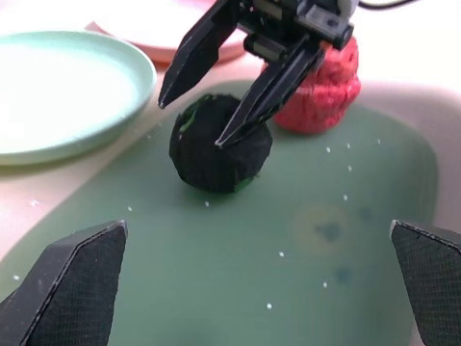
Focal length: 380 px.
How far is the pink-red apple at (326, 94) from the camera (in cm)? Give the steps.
Physical span ≈ 6.8 cm
Edge pixels: (296, 132), (358, 55)
Apparent span = √((358 - 296)² + (132 - 55)²) = 99 px
Depth = focal length · physical span / apparent span = 380 · 6.8 / 99 = 26.1 cm
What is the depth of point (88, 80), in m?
0.337
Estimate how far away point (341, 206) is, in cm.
24.4
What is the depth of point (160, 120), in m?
0.304
